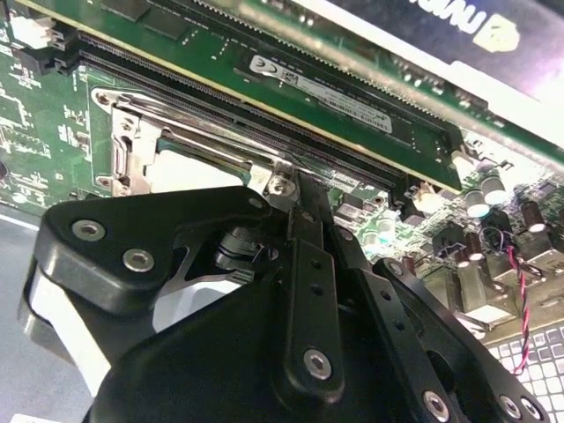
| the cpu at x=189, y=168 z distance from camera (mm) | 157 |
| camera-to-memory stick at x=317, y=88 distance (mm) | 108 |
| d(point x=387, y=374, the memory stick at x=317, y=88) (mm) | 81 |
